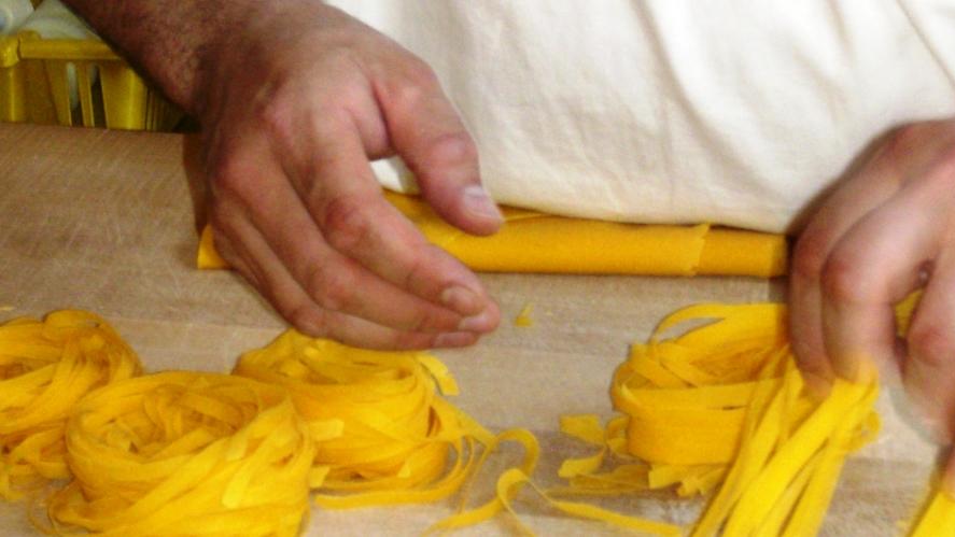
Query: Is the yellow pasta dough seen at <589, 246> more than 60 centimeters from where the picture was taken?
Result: Yes
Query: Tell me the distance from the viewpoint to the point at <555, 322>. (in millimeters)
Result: Its depth is about 1016 millimeters.
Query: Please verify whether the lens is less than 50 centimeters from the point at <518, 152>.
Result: No
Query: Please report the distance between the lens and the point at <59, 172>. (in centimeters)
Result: Somewhere near 115.2 centimeters.
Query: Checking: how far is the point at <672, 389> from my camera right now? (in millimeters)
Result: Estimated at 946 millimeters.
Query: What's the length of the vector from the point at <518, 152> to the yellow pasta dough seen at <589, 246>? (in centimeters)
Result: Close to 5.7 centimeters.
